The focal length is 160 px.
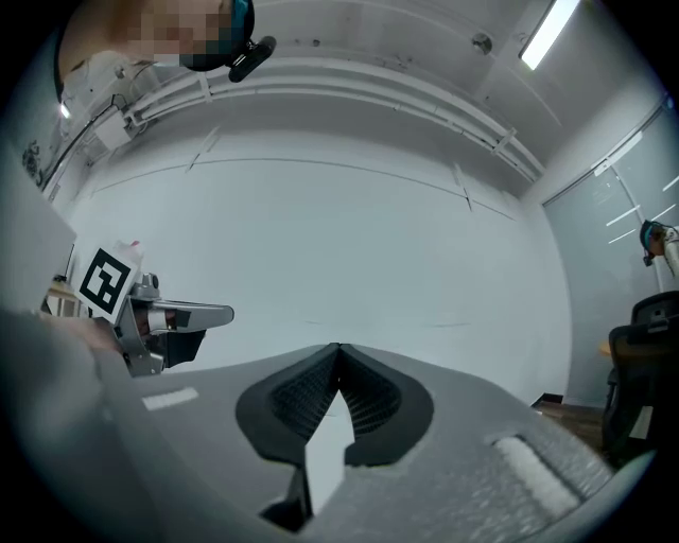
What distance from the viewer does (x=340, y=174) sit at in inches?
40.67

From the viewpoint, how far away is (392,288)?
0.840m

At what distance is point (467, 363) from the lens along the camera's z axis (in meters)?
0.750

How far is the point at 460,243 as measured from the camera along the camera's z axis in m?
1.001

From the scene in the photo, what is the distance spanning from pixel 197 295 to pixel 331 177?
109.4cm

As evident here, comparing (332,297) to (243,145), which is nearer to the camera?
(332,297)

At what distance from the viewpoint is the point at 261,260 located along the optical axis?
2.622 feet

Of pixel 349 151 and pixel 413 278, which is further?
pixel 349 151

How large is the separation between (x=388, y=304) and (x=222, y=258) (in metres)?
0.943

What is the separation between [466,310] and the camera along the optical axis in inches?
33.69

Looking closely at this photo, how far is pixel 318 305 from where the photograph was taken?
0.770 meters

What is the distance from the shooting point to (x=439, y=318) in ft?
2.693

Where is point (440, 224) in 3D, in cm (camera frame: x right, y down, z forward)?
(72.1, -31.0, 102.2)

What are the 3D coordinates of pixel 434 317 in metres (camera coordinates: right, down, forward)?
(0.538, 0.287, 0.819)

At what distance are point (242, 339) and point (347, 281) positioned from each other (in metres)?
0.604

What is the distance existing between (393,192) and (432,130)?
153.5 cm

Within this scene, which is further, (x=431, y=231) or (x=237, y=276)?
(x=431, y=231)

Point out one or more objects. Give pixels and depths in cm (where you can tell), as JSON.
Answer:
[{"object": "black chair", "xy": [645, 351]}, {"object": "wall", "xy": [351, 243], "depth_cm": 88.8}]
